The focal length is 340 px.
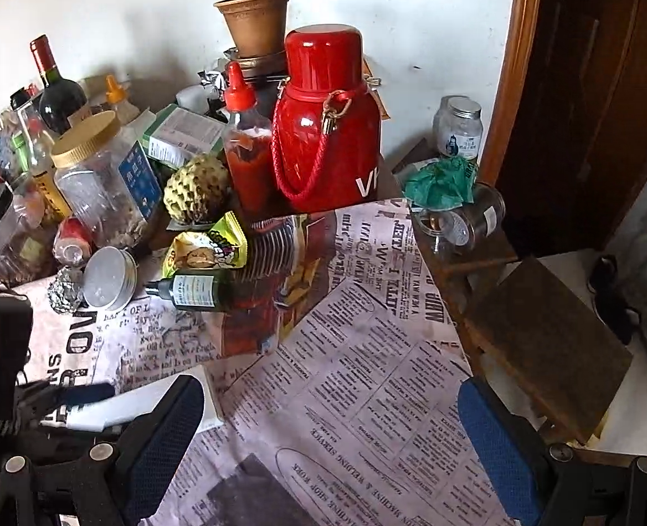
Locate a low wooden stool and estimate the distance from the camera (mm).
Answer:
(549, 345), 503 mm

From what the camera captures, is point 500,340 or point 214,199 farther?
point 500,340

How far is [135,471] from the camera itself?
0.202 feet

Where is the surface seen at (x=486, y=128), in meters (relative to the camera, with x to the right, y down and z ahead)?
(0.363, -0.310, 0.665)

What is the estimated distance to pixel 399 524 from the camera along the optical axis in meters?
0.177

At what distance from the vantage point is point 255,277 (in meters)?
0.315

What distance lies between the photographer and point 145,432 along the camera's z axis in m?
0.075

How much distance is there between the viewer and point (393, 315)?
282 millimetres

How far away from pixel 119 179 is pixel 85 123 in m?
0.089

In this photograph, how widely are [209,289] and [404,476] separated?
8.23 inches

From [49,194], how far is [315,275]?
36.7 centimetres

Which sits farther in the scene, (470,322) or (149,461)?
(470,322)

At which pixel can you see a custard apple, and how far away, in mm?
[197,187], 332 mm

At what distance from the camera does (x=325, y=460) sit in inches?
8.36

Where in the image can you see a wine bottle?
[56,85]

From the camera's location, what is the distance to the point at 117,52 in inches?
16.14

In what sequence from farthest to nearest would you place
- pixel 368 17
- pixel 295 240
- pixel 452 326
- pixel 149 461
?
pixel 368 17 > pixel 295 240 > pixel 452 326 > pixel 149 461

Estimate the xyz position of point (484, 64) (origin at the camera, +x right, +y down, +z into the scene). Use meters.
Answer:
(0.320, -0.408, 0.546)

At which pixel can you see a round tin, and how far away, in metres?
[108, 279], 0.297 metres

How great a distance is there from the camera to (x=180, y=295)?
0.896 ft

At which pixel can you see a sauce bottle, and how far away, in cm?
(247,151), 31.6 cm

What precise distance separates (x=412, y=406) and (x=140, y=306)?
269 millimetres

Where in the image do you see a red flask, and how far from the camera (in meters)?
(327, 123), 0.241 meters
